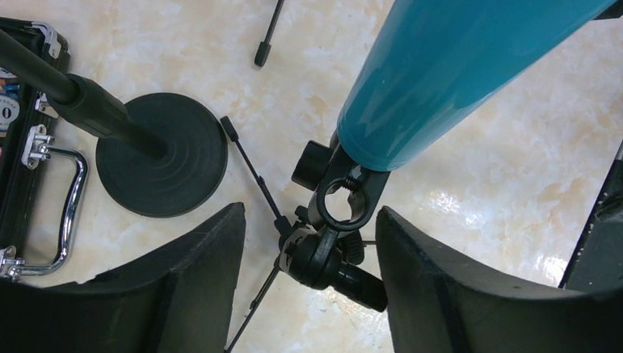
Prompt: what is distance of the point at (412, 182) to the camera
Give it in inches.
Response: I'd estimate 12.7 inches.

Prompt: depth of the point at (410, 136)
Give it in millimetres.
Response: The depth is 100 millimetres.

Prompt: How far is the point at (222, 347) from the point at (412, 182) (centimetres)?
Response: Approximately 24.8 centimetres.

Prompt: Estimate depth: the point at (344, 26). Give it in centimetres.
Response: Somewhere near 34.0 centimetres.

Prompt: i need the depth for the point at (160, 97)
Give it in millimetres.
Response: It's roughly 298 millimetres from the lens.

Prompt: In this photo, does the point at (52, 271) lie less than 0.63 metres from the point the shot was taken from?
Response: yes

